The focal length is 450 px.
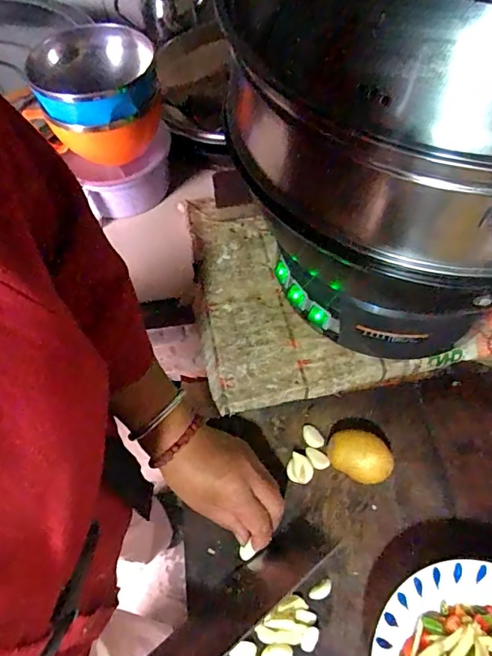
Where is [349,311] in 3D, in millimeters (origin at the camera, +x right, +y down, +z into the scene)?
(100, -16, 437)

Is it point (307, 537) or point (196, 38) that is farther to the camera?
point (196, 38)

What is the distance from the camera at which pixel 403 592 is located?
1.252 ft

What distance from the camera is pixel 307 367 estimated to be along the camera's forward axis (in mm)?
492

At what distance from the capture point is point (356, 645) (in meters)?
0.406

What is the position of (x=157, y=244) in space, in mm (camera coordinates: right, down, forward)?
(-133, -124, 671)

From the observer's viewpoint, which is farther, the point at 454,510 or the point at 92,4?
the point at 92,4

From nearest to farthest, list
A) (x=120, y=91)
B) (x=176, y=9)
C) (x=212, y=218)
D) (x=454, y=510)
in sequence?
(x=454, y=510), (x=120, y=91), (x=212, y=218), (x=176, y=9)

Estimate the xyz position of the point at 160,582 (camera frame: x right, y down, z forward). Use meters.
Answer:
(-0.204, 0.604, 1.083)

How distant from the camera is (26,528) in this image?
6.78 inches

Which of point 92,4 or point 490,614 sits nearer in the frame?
point 490,614

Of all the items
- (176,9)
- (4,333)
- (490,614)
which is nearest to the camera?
(4,333)

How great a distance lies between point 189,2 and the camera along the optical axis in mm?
756

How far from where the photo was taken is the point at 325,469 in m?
0.477

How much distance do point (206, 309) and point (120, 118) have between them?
24.4 centimetres

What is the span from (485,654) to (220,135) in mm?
626

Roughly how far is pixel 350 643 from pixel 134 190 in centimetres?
57.3

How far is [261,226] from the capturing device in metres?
0.585

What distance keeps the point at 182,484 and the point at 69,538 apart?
21.0 cm

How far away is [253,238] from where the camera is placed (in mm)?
579

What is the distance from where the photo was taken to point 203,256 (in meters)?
0.571

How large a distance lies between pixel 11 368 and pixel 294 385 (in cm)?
34.9

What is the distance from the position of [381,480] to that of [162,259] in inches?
16.99
